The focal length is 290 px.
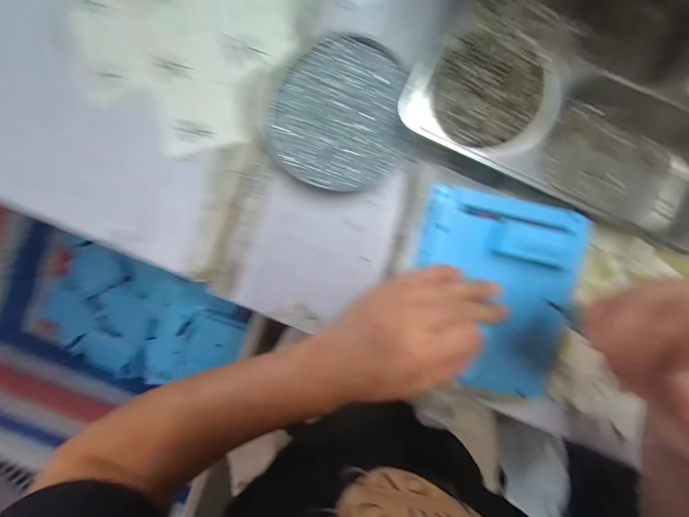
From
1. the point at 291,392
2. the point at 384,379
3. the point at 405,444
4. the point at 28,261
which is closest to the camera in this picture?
the point at 384,379

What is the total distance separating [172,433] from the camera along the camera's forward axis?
0.791 feet

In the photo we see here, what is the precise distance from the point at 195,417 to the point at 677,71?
49.8cm

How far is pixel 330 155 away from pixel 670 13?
307 mm

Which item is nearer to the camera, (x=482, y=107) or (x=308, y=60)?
(x=482, y=107)

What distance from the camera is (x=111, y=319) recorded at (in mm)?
890

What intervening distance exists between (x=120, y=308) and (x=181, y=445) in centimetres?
85.4

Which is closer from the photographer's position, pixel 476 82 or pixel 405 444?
pixel 476 82

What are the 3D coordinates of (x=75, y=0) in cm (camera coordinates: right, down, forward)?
(-26.3, -25.2, 28.6)

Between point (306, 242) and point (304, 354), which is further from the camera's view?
point (306, 242)

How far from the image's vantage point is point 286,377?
236 millimetres

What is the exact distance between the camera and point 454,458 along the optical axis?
14.24 inches

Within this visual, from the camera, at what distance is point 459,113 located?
244mm

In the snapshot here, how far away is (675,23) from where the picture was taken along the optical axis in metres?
0.245

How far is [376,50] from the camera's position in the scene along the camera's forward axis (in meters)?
0.264

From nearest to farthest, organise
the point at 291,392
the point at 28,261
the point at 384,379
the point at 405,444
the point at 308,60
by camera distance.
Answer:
1. the point at 384,379
2. the point at 291,392
3. the point at 308,60
4. the point at 405,444
5. the point at 28,261

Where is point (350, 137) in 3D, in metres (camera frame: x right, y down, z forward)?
(0.006, -0.117, 0.282)

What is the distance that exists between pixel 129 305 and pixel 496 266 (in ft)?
3.347

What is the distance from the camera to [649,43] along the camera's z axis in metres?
0.251

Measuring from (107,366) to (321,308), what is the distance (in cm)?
92.6

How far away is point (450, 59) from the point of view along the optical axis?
0.240m

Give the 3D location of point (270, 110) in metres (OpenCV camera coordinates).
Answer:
(-0.068, -0.137, 0.271)

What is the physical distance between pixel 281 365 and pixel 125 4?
37.5cm
